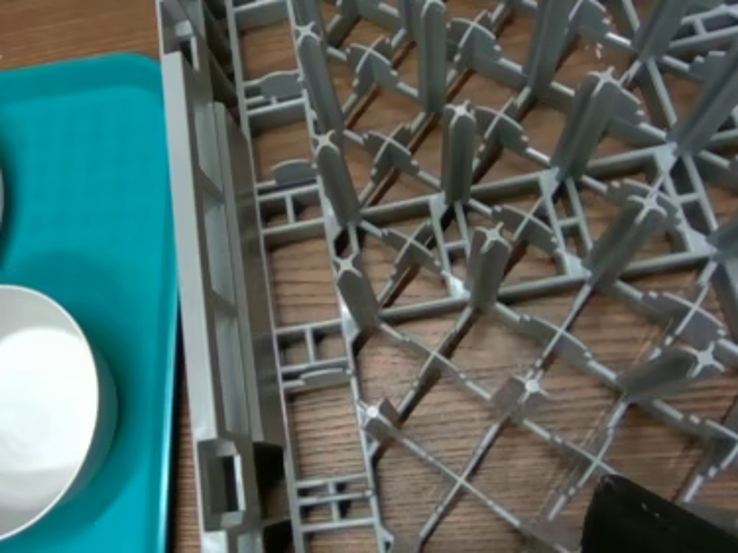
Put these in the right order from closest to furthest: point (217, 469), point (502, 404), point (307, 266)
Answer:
1. point (217, 469)
2. point (502, 404)
3. point (307, 266)

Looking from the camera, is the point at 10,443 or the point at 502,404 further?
the point at 10,443

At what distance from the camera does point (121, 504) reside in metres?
0.304

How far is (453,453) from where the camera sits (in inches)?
11.73

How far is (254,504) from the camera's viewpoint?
0.237m

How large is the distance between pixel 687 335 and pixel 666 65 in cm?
13.1

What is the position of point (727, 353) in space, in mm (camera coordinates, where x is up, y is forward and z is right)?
(-32, 292, 149)

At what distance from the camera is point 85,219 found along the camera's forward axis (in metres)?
0.354

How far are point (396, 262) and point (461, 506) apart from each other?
0.112m

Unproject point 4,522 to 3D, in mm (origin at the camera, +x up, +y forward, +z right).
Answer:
(-115, 276, -170)

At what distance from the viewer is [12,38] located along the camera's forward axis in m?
0.403

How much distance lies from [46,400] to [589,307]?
27.6 centimetres

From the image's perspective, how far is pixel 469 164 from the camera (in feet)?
0.912

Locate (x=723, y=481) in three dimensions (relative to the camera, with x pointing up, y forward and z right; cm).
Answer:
(-8.3, 28.1, 14.2)

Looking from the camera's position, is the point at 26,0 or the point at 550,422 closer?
the point at 550,422

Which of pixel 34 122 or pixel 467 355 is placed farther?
pixel 34 122

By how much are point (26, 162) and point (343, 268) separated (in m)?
0.252

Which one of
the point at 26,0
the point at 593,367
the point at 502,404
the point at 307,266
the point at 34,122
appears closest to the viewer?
the point at 502,404

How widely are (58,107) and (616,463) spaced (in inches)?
14.40

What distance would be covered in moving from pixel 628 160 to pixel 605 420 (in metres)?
0.120

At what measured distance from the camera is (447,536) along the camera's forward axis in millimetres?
287

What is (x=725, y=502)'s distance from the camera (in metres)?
0.280

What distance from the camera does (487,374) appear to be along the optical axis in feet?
1.006
